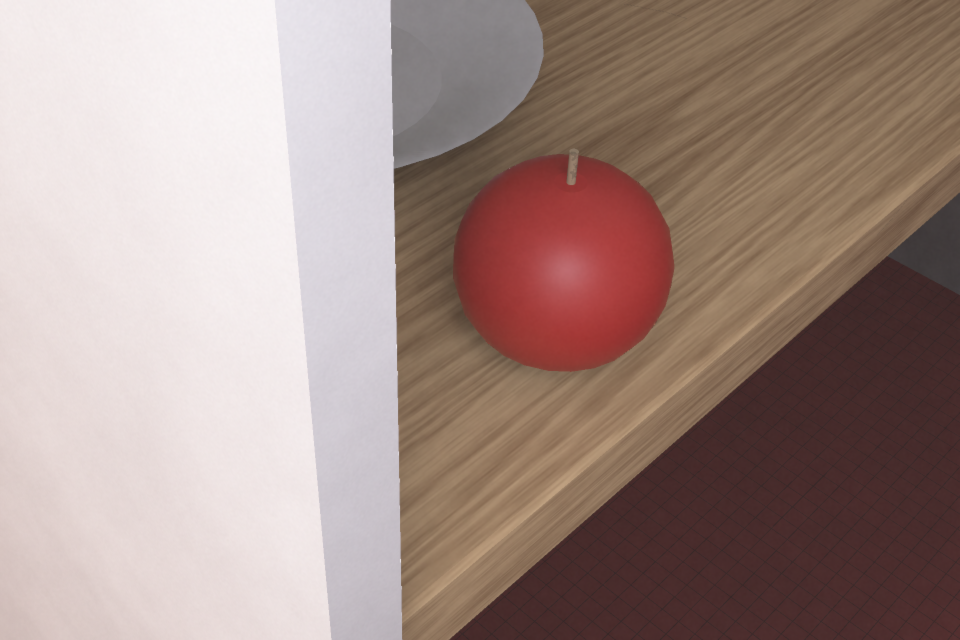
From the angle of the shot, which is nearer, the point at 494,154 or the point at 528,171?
the point at 528,171

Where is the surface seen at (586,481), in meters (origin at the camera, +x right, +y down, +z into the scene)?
(0.030, 0.045, 0.352)

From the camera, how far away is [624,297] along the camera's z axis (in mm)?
336

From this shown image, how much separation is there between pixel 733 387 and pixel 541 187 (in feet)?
0.352

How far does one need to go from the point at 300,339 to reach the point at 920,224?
329 millimetres

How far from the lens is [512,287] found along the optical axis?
0.335 meters

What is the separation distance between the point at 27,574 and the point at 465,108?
229 millimetres

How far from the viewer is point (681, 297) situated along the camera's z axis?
396 millimetres

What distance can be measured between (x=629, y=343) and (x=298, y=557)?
0.130m

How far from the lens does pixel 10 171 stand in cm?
26.1

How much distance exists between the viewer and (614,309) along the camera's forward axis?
0.336 metres

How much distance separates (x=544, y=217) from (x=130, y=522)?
13.4 centimetres

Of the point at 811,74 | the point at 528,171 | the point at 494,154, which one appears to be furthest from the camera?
the point at 811,74

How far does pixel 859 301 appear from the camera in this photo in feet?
5.327

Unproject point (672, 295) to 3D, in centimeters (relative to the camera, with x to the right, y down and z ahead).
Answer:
(6.0, -0.8, 39.6)

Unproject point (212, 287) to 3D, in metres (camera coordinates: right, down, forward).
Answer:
(-0.046, -0.006, 0.218)

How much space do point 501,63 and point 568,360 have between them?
0.157 m

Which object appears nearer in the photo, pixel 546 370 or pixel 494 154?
pixel 546 370

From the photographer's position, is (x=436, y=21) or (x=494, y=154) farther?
(x=436, y=21)

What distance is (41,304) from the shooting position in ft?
0.952

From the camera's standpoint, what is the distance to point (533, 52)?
0.457m

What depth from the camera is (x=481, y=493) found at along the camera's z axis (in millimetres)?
337

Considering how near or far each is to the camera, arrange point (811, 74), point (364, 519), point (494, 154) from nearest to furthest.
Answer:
point (364, 519) < point (494, 154) < point (811, 74)
